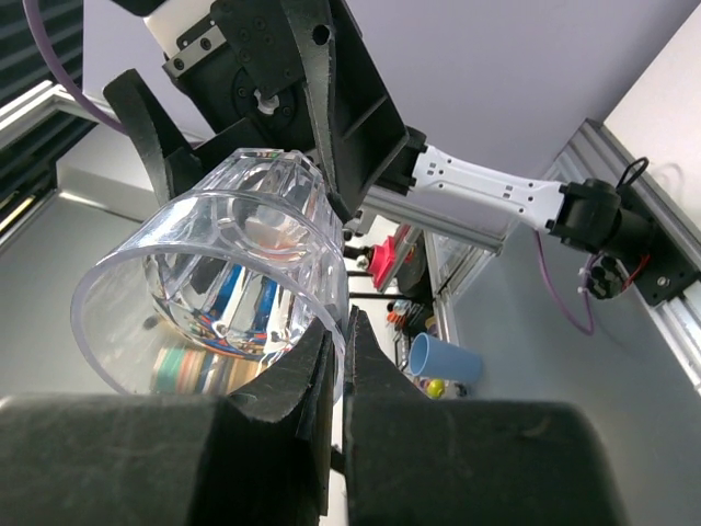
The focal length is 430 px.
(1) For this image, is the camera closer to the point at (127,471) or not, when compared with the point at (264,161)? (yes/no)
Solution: yes
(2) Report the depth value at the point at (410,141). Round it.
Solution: 0.58 metres
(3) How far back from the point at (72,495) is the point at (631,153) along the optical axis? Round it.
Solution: 0.63 metres
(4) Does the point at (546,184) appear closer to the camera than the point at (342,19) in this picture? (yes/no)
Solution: no
